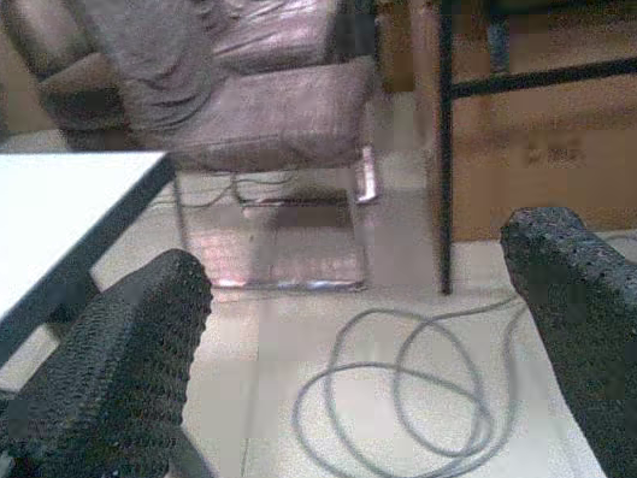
the point at (145, 453) z distance from camera = 0.071 metres.
lens-to-point at (129, 394) distance = 0.067 metres.
distance between the point at (423, 350) and the point at (328, 130) = 0.469 metres.
farther from lens, the point at (324, 391) or the point at (80, 442) = The point at (324, 391).
the point at (328, 130) camera depth = 0.898 metres.
